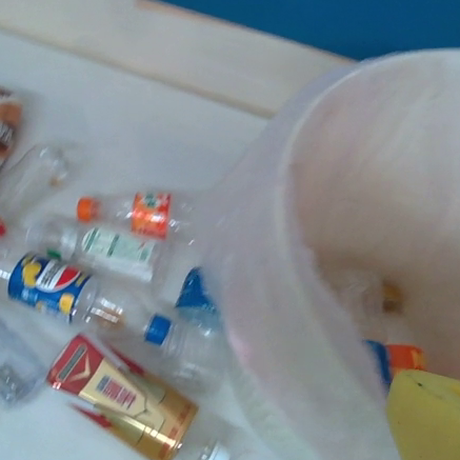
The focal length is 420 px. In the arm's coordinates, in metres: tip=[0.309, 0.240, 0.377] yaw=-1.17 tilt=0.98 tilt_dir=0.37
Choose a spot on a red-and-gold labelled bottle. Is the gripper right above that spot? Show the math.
Red-and-gold labelled bottle: at (118, 392)
Going straight down, the gripper lands at: (164, 450)
Gap right in the picture ~ -0.043 m
Gap up in the picture ~ 0.047 m
Picture right, in the arm's axes = (cos(yaw), sin(yaw)) = (cos(-1.17), sin(-1.17)) = (0.390, -0.921)
Picture up, in the arm's axes = (-sin(yaw), cos(yaw)) = (0.921, 0.390)
Move = gap right * picture right + gap up * picture up = -0.043 * (0.390, -0.921) + 0.047 * (0.921, 0.390) = (0.027, 0.058) m
New position = tip + move = (0.309, 0.240) + (0.027, 0.058) = (0.336, 0.298) m
Length of the move = sqrt(0.027**2 + 0.058**2) = 0.064 m
Lined up (within 0.02 m)? 0.064 >= 0.02, so no
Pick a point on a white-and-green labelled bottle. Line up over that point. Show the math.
White-and-green labelled bottle: at (106, 250)
Going straight down, the gripper lands at: (164, 450)
Gap right in the picture ~ -0.068 m
Gap up in the picture ~ 0.194 m
Picture right, in the arm's axes = (cos(yaw), sin(yaw)) = (cos(-1.17), sin(-1.17)) = (0.390, -0.921)
Picture up, in the arm's axes = (-sin(yaw), cos(yaw)) = (0.921, 0.390)
Move = gap right * picture right + gap up * picture up = -0.068 * (0.390, -0.921) + 0.194 * (0.921, 0.390) = (0.152, 0.138) m
New position = tip + move = (0.309, 0.240) + (0.152, 0.138) = (0.461, 0.378) m
Length of the move = sqrt(0.152**2 + 0.138**2) = 0.205 m
Lined up to begin with (within 0.02 m)? 0.205 >= 0.02, so no
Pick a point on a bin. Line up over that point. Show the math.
Bin: at (258, 283)
Going straight down, the gripper lands at: (164, 450)
Gap right in the picture ~ 0.036 m
Gap up in the picture ~ 0.057 m
Picture right, in the arm's axes = (cos(yaw), sin(yaw)) = (cos(-1.17), sin(-1.17)) = (0.390, -0.921)
Picture up, in the arm's axes = (-sin(yaw), cos(yaw)) = (0.921, 0.390)
Move = gap right * picture right + gap up * picture up = 0.036 * (0.390, -0.921) + 0.057 * (0.921, 0.390) = (0.067, -0.011) m
New position = tip + move = (0.309, 0.240) + (0.067, -0.011) = (0.376, 0.229) m
Length of the move = sqrt(0.067**2 + (-0.011)**2) = 0.068 m
Lined up to begin with (within 0.02 m)? 0.068 >= 0.02, so no
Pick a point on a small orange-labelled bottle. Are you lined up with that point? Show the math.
Small orange-labelled bottle: at (148, 211)
Going straight down, the gripper lands at: (164, 450)
Gap right in the picture ~ -0.024 m
Gap up in the picture ~ 0.246 m
Picture right, in the arm's axes = (cos(yaw), sin(yaw)) = (cos(-1.17), sin(-1.17)) = (0.390, -0.921)
Picture up, in the arm's axes = (-sin(yaw), cos(yaw)) = (0.921, 0.390)
Move = gap right * picture right + gap up * picture up = -0.024 * (0.390, -0.921) + 0.246 * (0.921, 0.390) = (0.217, 0.118) m
New position = tip + move = (0.309, 0.240) + (0.217, 0.118) = (0.526, 0.358) m
Length of the move = sqrt(0.217**2 + 0.118**2) = 0.247 m
Lined up (within 0.02 m)? 0.247 >= 0.02, so no
